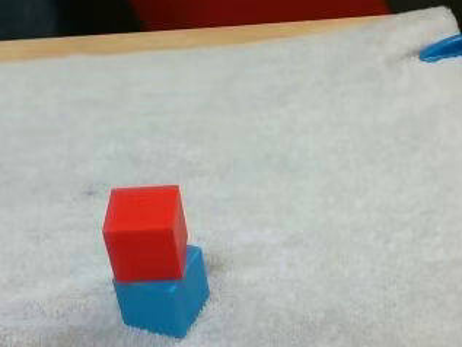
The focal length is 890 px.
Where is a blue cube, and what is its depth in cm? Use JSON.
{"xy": [163, 308], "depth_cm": 51.0}
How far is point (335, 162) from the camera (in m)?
0.638
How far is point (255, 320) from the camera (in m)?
0.528
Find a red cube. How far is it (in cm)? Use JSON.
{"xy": [145, 220], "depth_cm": 48.8}
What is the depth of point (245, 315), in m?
0.532
